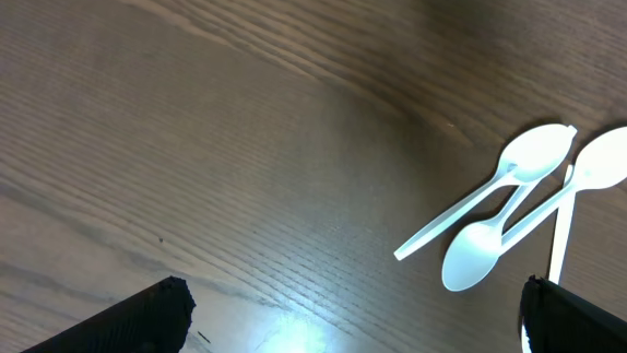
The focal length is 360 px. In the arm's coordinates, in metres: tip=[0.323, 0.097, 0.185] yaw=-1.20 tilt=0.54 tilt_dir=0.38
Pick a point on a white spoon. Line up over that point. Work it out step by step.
White spoon: pixel (535, 153)
Going straight down, the gripper lands at: (351, 233)
Gap right in the picture ≈ 0.150 m
Gap up in the picture ≈ 0.066 m
Picture right, in the arm's axes = (cos(yaw), sin(yaw)) = (cos(-1.20), sin(-1.20)) = (0.362, -0.932)
Picture up, in the arm's axes = (-sin(yaw), cos(yaw)) = (0.932, 0.362)
Move = gap right × picture right + gap up × picture up = 0.150 × (0.362, -0.932) + 0.066 × (0.932, 0.362) = (0.116, -0.116) m
Goal = tip + move = (0.323, 0.097) + (0.116, -0.116) = (0.439, -0.019) m
Length of the move = √(0.116² + (-0.116)²) = 0.164 m
Lined up before moving (within 0.02 m)? 0.164 ≥ 0.02, so no
